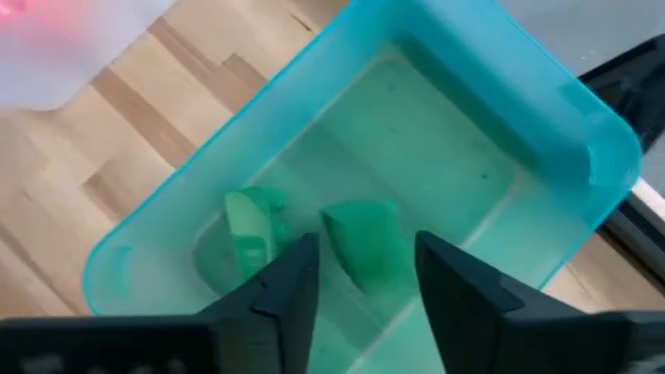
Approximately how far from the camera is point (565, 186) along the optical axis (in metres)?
0.165

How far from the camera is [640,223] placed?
17.5 centimetres

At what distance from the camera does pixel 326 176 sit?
7.38 inches

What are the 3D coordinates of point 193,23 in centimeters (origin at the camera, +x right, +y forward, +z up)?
(-8.4, 19.2, 9.4)

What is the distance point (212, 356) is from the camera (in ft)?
0.126

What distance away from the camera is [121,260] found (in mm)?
129

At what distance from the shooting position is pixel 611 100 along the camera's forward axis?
18.4 cm

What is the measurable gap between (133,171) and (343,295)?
0.134 metres

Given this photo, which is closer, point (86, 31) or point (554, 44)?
point (86, 31)

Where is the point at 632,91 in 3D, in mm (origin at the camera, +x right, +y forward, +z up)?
(153, 175, 50)

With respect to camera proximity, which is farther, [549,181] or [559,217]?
[549,181]

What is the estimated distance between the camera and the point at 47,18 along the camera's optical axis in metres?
0.141

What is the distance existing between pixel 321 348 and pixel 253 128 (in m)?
0.123

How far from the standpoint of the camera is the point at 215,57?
191 millimetres

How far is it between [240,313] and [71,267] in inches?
6.92

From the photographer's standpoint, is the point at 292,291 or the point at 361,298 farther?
the point at 361,298

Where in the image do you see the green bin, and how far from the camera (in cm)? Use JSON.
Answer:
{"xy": [562, 114], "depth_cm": 14.6}

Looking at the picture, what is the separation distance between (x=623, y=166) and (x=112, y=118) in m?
0.246
